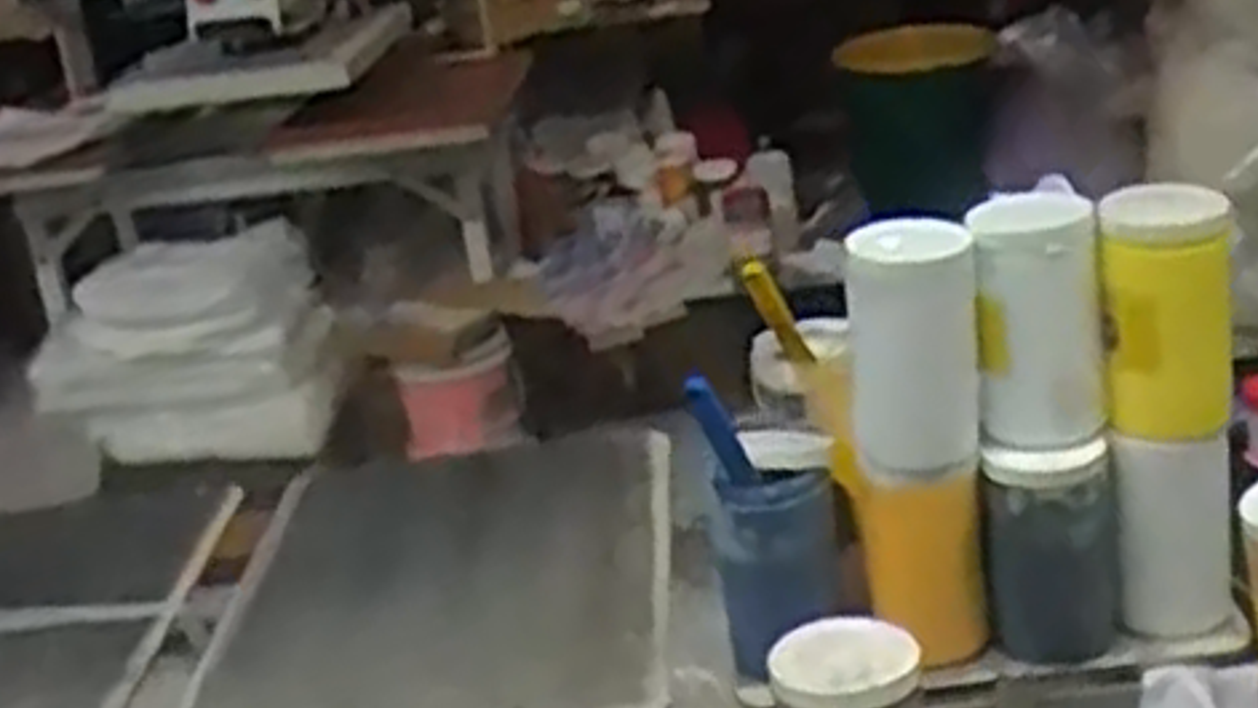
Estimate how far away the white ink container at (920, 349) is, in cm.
121.6
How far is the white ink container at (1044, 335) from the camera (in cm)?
126.0
